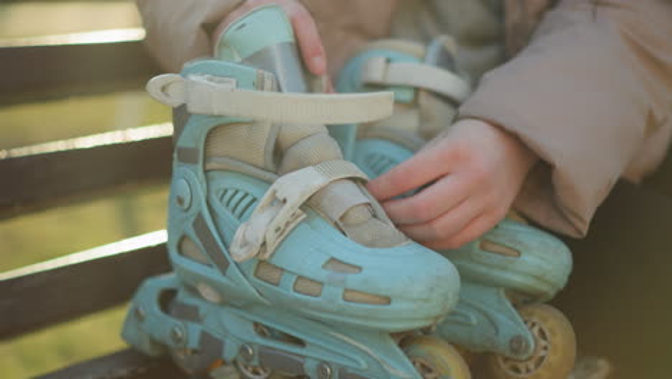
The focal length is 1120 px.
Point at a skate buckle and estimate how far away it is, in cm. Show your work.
Pixel: (267, 102)
Edges: (147, 91), (391, 114)
Apparent span = √((391 − 147)² + (114 − 91)²) = 245 px
Physical span ≈ 19.0 cm
Distance from the camera = focal length × physical span / apparent span = 1120 × 19.0 / 245 = 86.9 cm
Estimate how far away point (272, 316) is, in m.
0.952
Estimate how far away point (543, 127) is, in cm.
96.2
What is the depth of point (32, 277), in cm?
117.9
